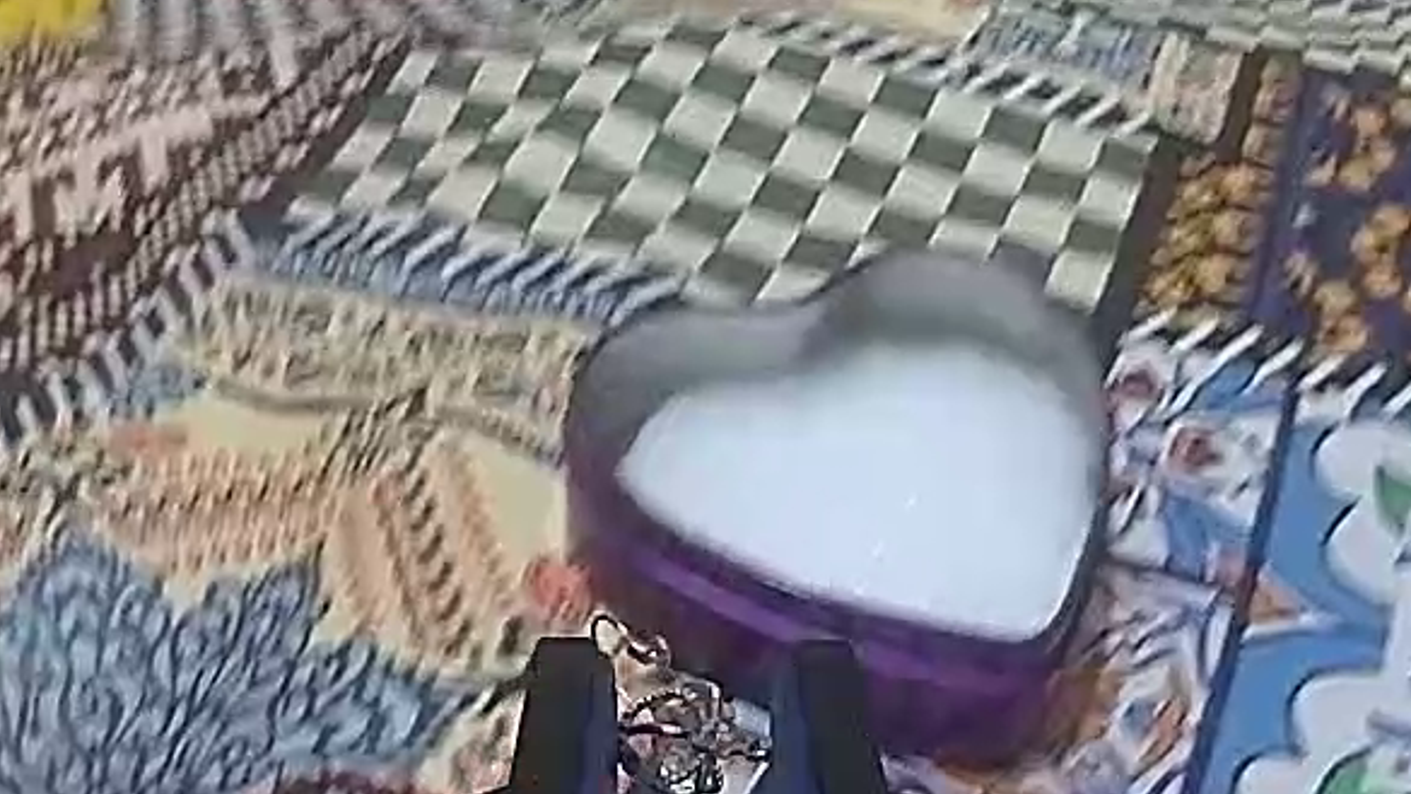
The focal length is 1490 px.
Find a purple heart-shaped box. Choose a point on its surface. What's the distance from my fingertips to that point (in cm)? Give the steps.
Where the fingertips would meet: at (676, 733), depth ≈ 12.9 cm
Purple heart-shaped box: at (949, 693), depth ≈ 23.0 cm
Forward = object depth - fingertip depth = 23.0 - 12.9 = 10.1 cm
Right of the fingertips ≈ 4.4 cm
Down from the fingertips ≈ 2.3 cm
Distance = sqrt(forward^2 + right^2 + down^2) = sqrt(10.1^2 + 4.4^2 + 2.3^2) = 11.3 cm
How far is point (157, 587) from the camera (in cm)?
28.8
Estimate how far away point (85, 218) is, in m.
0.385
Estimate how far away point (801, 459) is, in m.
0.266
